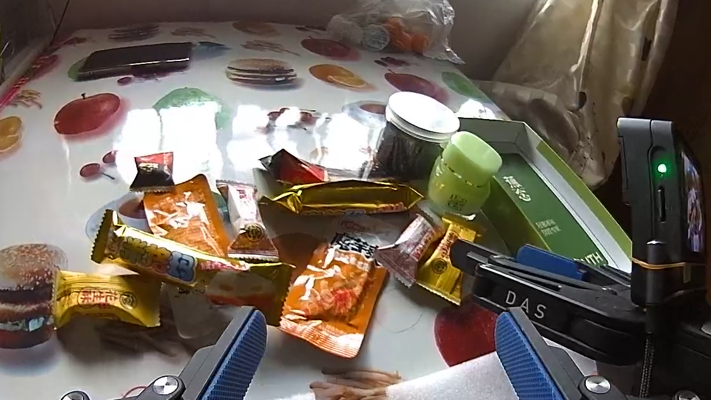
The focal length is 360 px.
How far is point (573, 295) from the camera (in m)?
0.130
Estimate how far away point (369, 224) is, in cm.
28.2
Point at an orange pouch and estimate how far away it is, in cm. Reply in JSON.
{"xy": [330, 301], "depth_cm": 22.0}
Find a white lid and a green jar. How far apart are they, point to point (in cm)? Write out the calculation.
White lid: pixel (417, 115), depth ≈ 31.1 cm
Green jar: pixel (459, 183), depth ≈ 29.0 cm
Gap across the image ≈ 7.1 cm
Depth gap = 31.1 - 29.0 = 2.1 cm
Straight-line distance = √(gap across the image² + depth gap²) = √(7.1² + 2.1²) = 7.4 cm
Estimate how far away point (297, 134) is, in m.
0.342
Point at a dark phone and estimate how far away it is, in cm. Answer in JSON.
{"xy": [130, 60], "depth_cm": 35.0}
